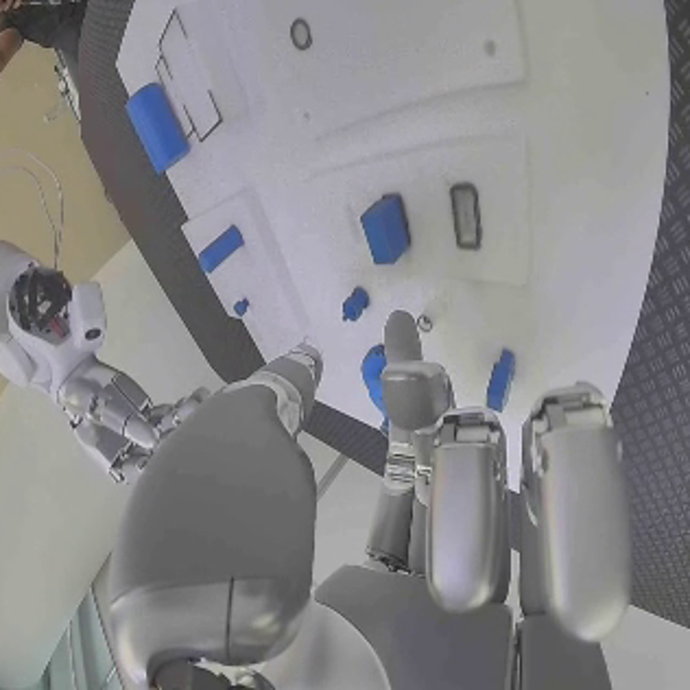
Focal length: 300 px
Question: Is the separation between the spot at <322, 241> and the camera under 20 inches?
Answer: yes

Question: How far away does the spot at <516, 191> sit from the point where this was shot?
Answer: 3.8 inches

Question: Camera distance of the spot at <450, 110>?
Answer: 3.9 inches

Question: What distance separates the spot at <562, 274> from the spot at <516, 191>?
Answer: 1.4 inches

